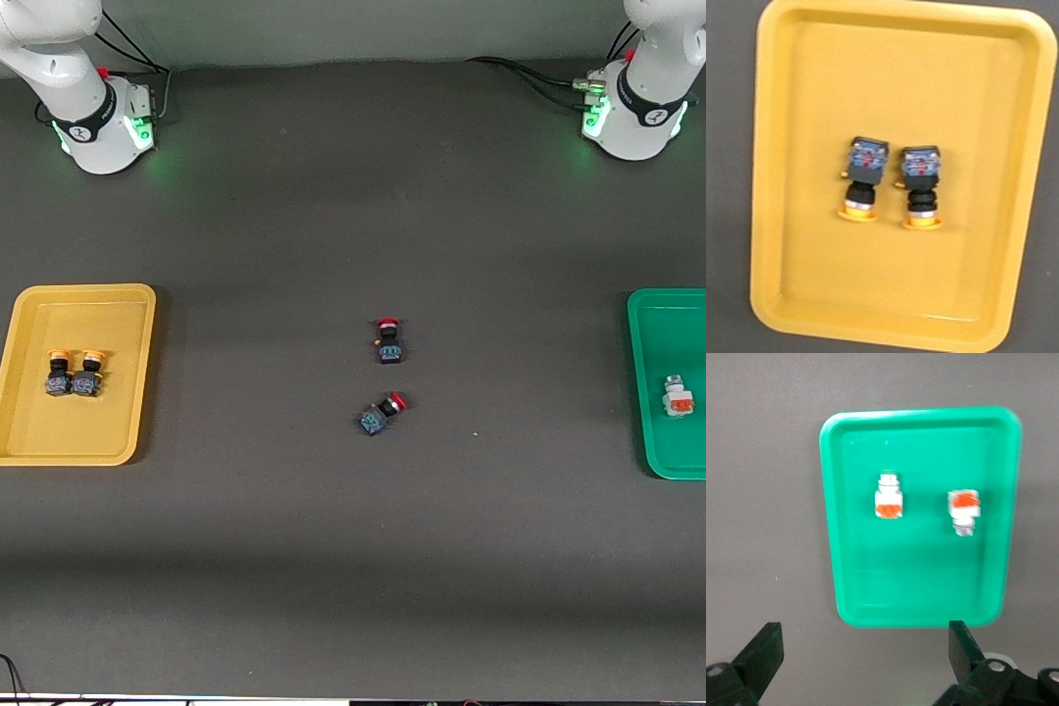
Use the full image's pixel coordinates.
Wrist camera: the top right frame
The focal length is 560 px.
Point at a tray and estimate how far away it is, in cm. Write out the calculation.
Pixel: (801, 164)
Edge pixels: (881, 344), (910, 2)
Size in pixels = √((910 − 881)² + (344 − 2)²) = 343 px
Real size ≈ 33.6 cm
Distance from the camera = focal length × real size ÷ size in pixels = 560 × 33.6 ÷ 343 = 54.9 cm
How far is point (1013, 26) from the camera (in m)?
0.489
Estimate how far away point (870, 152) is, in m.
0.524
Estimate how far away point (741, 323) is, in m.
0.624
